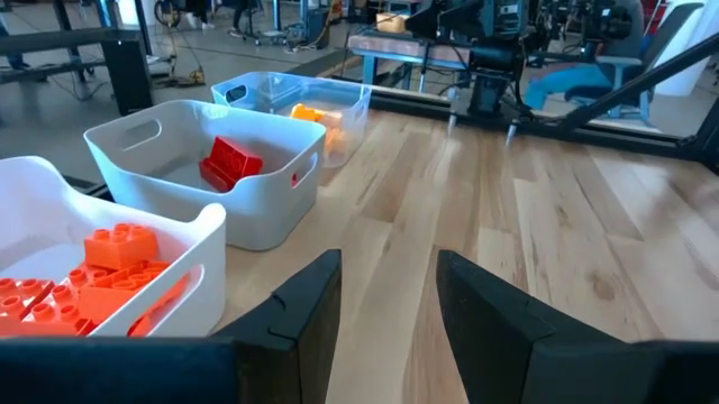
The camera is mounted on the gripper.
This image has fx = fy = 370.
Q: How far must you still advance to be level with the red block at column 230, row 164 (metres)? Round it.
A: 0.27 metres more.
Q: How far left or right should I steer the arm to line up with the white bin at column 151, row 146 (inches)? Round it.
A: Looks like 9 inches to the left.
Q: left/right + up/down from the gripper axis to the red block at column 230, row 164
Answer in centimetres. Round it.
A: The gripper should go 15 centimetres to the left and 3 centimetres down.
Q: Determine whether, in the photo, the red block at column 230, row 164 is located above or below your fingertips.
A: In the photo, the red block at column 230, row 164 is above the fingertips.
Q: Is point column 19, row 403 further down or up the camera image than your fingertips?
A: Point column 19, row 403 is further down in the camera image.
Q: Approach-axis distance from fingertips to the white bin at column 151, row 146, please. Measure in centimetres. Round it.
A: Approx. 29 centimetres.
